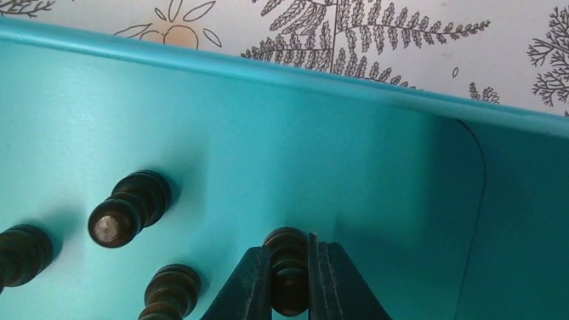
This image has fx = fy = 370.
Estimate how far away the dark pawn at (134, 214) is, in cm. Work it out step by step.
Actual size ≈ 1.2 cm
Edges: (112, 192), (146, 226)
Apparent size = √((146 - 112)² + (226 - 192)²) = 48 px
Distance = focal length · actual size / apparent size = 370 · 1.2 / 48 = 9.2 cm
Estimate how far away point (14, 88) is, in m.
0.102
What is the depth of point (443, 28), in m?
0.112
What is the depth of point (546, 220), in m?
0.086
